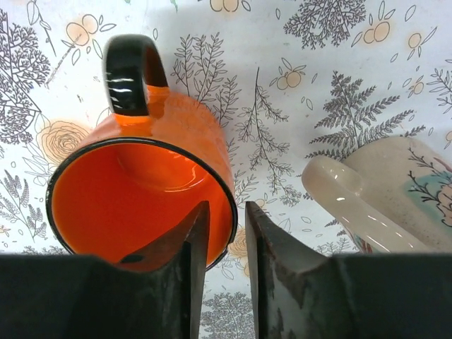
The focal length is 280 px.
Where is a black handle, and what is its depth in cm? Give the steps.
Location: (132, 63)
Edge pixels: (124, 35), (143, 115)
Size in pixels = sqrt((143 - 124)**2 + (115 - 35)**2) = 82 px
Actual size ~ 3.1 cm
Distance = focal length * actual size / size in pixels = 280 * 3.1 / 82 = 10.6 cm
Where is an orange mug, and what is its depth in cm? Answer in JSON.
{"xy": [154, 160], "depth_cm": 19.1}
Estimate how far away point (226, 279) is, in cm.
29.0
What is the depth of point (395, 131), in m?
0.21
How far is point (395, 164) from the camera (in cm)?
18.7
